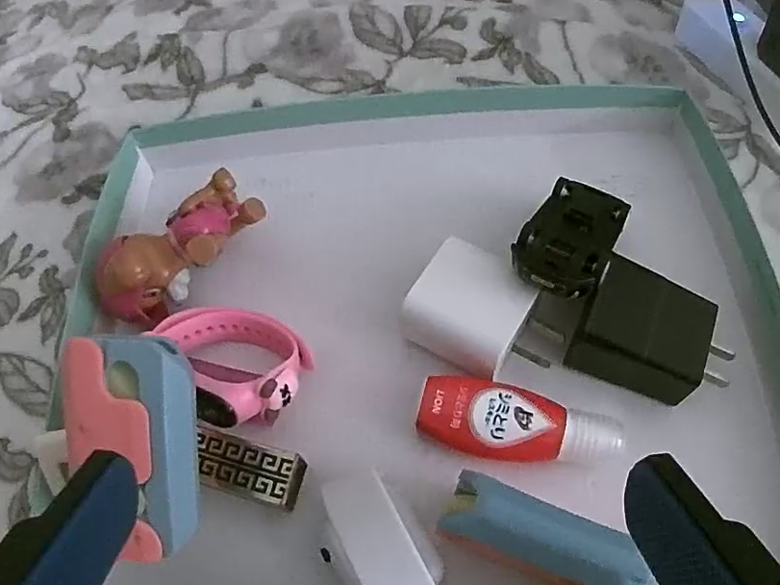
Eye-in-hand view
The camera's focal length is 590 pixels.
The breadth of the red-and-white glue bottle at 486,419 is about 2.5 cm.
